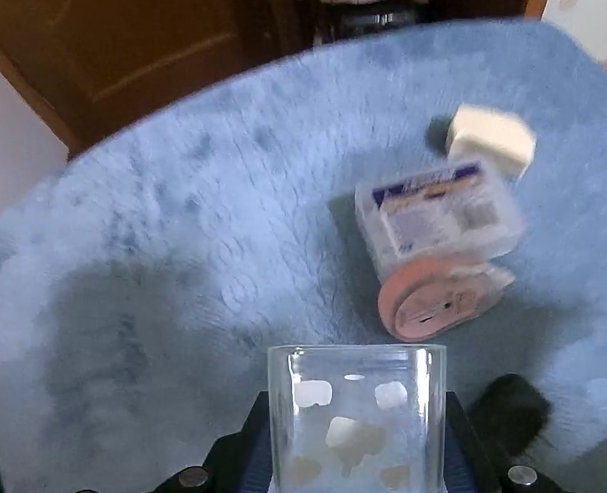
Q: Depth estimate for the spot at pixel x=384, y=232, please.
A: The spot at pixel x=384, y=232 has a depth from the camera of 8.3 in.
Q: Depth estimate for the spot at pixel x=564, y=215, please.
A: The spot at pixel x=564, y=215 has a depth from the camera of 9.1 in.
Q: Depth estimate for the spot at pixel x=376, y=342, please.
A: The spot at pixel x=376, y=342 has a depth from the camera of 8.6 in.
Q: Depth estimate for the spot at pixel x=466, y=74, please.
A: The spot at pixel x=466, y=74 has a depth from the camera of 11.7 in.
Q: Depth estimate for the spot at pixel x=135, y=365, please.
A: The spot at pixel x=135, y=365 has a depth from the camera of 9.3 in.
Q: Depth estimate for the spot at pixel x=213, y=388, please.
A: The spot at pixel x=213, y=388 has a depth from the camera of 8.8 in.
